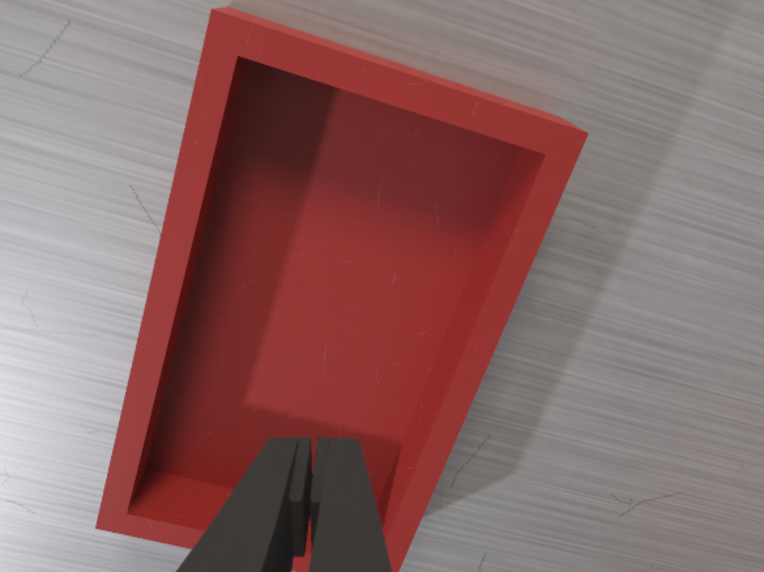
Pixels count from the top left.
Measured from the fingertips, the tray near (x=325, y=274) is 8 cm away.
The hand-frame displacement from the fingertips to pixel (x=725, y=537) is 13 cm right, 10 cm down and 9 cm forward.
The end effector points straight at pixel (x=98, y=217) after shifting 6 cm left and 2 cm up.
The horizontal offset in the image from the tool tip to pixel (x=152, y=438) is 6 cm left.
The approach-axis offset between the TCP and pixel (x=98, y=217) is 8 cm.
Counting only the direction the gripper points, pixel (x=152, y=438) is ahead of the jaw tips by 7 cm.
